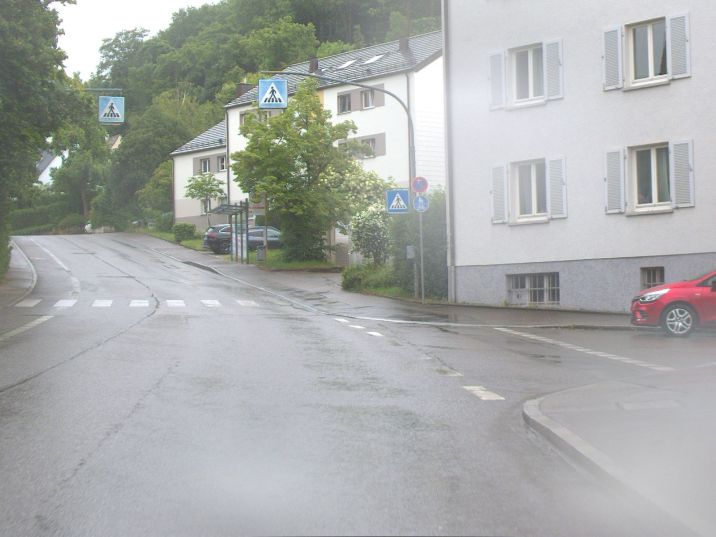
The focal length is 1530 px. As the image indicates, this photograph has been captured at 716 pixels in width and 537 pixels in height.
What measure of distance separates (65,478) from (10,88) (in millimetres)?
31448

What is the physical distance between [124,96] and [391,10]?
9947 millimetres

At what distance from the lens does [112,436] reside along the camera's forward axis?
12227mm

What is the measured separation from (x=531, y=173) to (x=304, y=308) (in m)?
7.29

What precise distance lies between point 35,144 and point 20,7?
396cm

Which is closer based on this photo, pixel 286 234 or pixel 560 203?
pixel 560 203

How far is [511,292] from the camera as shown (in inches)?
1466

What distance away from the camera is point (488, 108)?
124 ft

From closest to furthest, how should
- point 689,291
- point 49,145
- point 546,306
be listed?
point 689,291 → point 546,306 → point 49,145

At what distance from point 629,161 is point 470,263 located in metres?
5.73

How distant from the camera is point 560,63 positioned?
35856 millimetres

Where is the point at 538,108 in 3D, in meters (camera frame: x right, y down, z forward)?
(4.29, -3.80, 36.53)

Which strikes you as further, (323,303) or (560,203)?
(323,303)

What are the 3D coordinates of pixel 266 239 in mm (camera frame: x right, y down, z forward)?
(-4721, -1478, 79523)

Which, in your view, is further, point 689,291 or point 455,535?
point 689,291

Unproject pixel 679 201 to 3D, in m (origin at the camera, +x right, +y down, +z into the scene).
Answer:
(7.02, -1.45, 33.35)

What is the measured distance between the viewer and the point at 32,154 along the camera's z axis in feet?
140

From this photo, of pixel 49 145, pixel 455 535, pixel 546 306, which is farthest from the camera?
pixel 49 145

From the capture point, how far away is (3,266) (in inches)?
2045

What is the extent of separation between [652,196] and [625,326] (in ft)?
16.9

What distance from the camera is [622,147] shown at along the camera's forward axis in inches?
1353

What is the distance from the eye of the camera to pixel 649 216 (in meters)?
33.8

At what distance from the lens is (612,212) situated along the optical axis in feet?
114
